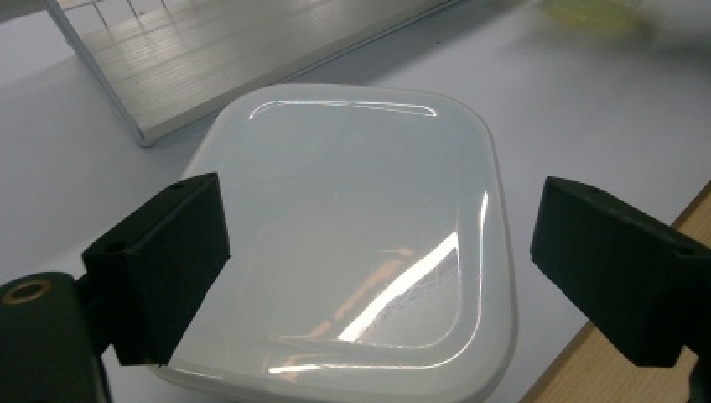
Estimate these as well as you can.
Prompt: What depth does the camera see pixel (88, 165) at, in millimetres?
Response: ~227 millimetres.

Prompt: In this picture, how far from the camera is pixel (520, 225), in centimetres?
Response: ~19.4 centimetres.

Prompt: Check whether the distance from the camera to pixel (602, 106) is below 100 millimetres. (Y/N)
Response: N.

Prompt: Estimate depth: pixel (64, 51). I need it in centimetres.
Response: ~30.3 centimetres.

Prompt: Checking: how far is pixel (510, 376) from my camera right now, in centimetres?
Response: ~14.9 centimetres.

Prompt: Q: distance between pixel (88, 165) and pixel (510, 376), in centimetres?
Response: ~26.3 centimetres.

